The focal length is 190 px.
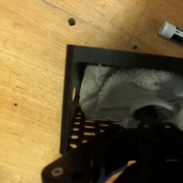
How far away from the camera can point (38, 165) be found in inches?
11.04

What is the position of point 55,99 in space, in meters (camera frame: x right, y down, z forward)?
(-0.049, 0.011, 0.264)

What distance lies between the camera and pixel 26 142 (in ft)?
0.901

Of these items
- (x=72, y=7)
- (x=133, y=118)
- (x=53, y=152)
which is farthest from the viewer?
(x=53, y=152)

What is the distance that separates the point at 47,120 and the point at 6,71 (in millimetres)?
84

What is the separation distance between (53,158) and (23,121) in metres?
0.069

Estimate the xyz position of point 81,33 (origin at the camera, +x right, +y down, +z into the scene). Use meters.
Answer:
(-0.012, -0.076, 0.250)

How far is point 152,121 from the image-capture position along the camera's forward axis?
134 mm

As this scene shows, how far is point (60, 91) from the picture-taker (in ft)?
0.862

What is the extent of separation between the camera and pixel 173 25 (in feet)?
0.760

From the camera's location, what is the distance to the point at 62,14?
24.6 centimetres

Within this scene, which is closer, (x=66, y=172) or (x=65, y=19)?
(x=66, y=172)

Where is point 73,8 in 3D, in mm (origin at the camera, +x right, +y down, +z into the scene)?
(-23, -107, 245)

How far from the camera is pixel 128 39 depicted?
0.250m

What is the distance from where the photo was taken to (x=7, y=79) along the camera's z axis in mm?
260

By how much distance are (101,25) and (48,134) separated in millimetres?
167

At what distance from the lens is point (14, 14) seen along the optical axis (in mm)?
247

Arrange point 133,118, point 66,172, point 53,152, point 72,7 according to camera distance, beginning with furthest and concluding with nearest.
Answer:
1. point 53,152
2. point 72,7
3. point 133,118
4. point 66,172

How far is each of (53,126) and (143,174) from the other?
212 mm

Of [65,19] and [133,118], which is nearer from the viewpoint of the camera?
[133,118]

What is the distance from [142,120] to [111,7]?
6.62 inches

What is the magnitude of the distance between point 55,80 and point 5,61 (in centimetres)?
6.6

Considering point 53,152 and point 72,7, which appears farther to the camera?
point 53,152
